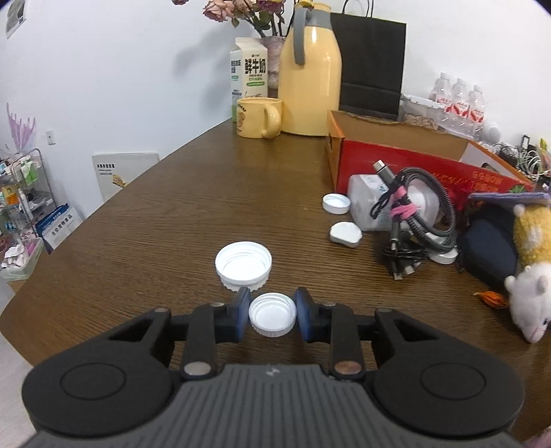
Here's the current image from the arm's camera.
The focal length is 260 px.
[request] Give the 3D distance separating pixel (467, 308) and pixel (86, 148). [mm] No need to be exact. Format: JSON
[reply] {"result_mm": 1409}
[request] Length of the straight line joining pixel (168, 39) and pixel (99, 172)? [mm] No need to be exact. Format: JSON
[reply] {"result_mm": 713}
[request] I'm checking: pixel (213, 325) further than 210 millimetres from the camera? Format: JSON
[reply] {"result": false}
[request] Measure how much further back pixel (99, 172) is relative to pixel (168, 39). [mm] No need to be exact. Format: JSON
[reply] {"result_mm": 366}
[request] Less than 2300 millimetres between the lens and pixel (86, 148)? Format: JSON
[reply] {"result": true}
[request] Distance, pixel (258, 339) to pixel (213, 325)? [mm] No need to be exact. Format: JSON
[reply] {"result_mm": 76}
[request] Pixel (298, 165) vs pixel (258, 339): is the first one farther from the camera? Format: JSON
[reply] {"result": true}
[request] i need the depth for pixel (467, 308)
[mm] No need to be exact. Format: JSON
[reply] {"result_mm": 160}
